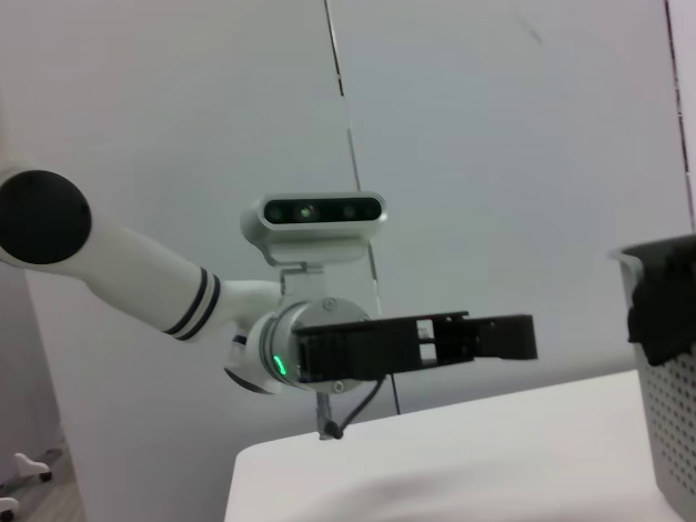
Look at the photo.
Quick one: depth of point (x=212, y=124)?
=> 81.4 centimeters.
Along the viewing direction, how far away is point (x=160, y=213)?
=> 82.4 centimeters.
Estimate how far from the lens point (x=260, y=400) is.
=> 86.9 centimeters.
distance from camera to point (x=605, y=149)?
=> 85.6 centimeters.
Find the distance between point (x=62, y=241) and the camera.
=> 44.1 centimeters.
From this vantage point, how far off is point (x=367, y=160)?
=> 83.4 centimeters.
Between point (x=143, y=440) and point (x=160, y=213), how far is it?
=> 29.0 centimeters.
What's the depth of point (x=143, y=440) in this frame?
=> 86.4 centimeters.
